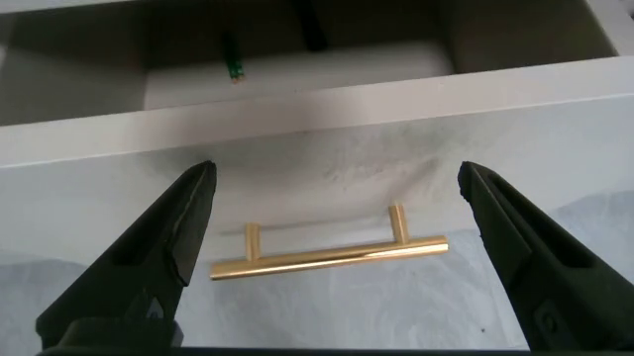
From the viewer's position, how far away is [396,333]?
2.106 ft

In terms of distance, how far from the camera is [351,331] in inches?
25.49

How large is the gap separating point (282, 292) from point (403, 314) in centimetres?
25.3

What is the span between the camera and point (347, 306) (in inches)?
26.18

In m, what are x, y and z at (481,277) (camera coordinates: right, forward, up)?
(0.350, 0.676, -0.212)

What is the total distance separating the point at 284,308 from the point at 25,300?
1.865 feet

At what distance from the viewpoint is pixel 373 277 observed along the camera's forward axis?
26.97 inches

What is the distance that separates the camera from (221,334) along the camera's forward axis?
65.8cm

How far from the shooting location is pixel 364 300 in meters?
0.663

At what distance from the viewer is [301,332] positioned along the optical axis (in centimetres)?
65.1

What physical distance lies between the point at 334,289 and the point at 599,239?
59.5 centimetres

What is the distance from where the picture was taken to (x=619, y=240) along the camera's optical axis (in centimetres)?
70.1

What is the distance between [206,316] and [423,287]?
455 millimetres

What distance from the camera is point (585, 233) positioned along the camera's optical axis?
712mm

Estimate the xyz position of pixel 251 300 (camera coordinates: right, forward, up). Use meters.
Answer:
(-0.135, 0.680, -0.260)

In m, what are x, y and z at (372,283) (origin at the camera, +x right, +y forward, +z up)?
(0.120, 0.674, -0.222)
